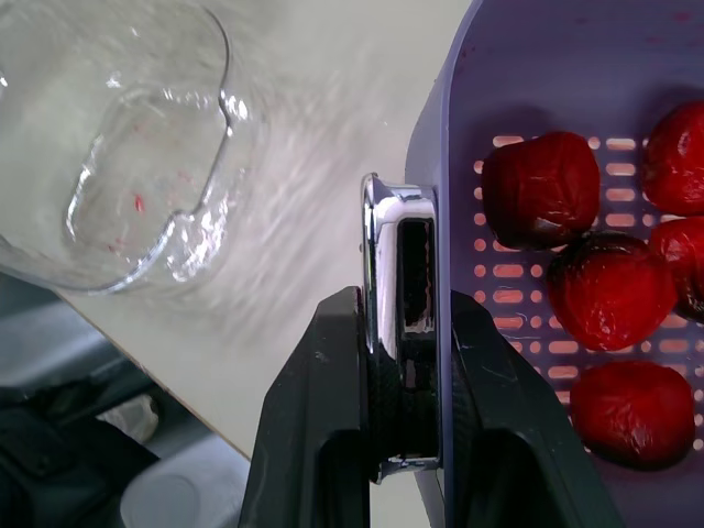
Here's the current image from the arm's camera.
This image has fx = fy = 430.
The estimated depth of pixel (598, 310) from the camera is 11.1 cm.
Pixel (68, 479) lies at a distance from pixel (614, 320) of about 45.0 cm.
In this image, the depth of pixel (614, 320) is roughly 11.1 cm.
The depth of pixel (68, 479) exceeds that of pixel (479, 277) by 24.5 cm.
